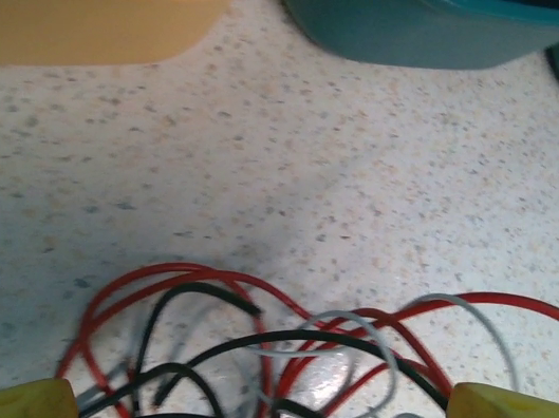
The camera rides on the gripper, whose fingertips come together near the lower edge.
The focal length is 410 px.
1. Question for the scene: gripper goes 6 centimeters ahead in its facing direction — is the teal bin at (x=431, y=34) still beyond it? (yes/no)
Yes.
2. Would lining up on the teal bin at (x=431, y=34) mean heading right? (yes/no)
Yes.
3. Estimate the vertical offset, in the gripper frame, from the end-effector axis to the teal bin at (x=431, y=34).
7.6 centimeters up.
